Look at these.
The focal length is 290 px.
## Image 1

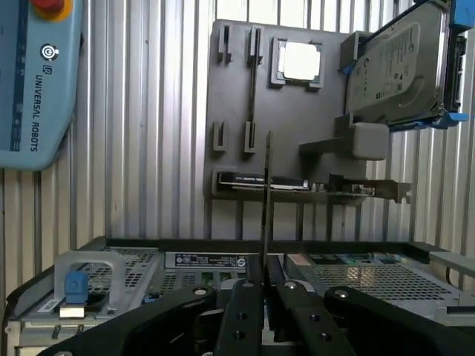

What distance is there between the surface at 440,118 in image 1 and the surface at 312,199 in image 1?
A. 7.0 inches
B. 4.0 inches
A

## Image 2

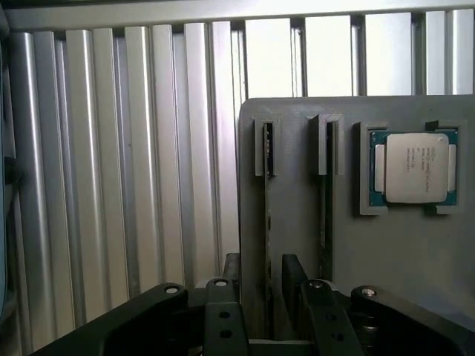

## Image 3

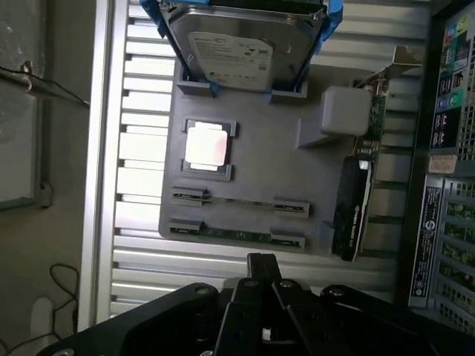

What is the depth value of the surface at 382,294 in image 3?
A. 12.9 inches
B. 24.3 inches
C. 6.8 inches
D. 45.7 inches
A

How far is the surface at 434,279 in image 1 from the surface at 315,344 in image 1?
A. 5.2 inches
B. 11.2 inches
B

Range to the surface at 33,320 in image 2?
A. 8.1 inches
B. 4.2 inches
A

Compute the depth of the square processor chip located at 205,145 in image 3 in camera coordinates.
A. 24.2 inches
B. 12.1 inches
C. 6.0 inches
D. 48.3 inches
B

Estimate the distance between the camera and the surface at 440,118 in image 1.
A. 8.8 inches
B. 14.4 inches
A

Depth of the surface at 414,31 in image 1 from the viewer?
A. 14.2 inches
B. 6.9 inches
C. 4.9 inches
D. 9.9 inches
D

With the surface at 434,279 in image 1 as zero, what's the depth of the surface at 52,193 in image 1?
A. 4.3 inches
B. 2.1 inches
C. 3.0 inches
B

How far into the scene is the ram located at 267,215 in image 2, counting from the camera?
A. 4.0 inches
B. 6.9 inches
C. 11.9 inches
B

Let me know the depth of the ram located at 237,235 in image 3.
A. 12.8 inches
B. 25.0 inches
A

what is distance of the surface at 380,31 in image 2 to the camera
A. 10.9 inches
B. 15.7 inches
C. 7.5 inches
C

